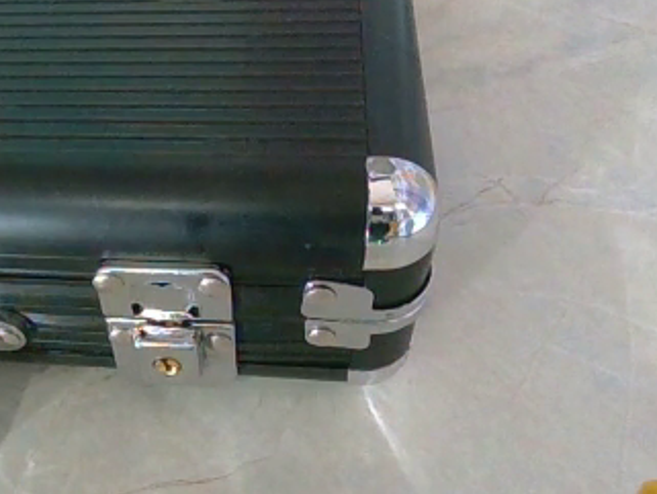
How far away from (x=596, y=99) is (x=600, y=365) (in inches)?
4.13

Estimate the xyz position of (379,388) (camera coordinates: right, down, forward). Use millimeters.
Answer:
(12, 34, 198)

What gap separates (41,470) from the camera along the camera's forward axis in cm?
17.7

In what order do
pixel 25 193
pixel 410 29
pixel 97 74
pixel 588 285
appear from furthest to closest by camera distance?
pixel 588 285, pixel 410 29, pixel 97 74, pixel 25 193

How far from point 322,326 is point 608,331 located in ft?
0.276

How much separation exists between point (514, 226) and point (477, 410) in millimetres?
62

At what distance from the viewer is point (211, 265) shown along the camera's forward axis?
0.153 m

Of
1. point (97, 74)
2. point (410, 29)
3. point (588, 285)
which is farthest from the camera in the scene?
point (588, 285)

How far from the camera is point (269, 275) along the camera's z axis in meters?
0.155

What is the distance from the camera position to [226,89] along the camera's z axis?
166 mm

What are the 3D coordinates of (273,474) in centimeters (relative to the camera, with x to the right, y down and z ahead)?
(-1.3, 5.1, 18.1)

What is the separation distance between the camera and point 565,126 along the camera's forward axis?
0.265 m

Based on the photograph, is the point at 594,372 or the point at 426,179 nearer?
the point at 426,179

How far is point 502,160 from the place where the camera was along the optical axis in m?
0.253

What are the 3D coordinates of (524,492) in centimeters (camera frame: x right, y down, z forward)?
(4.2, 5.3, 18.4)

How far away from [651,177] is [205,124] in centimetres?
15.0

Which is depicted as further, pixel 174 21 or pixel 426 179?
pixel 174 21

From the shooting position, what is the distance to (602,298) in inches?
8.67

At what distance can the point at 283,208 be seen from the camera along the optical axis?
0.149 meters

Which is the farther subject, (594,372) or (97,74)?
(594,372)

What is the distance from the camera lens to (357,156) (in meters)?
0.155

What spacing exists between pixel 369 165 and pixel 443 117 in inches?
4.66
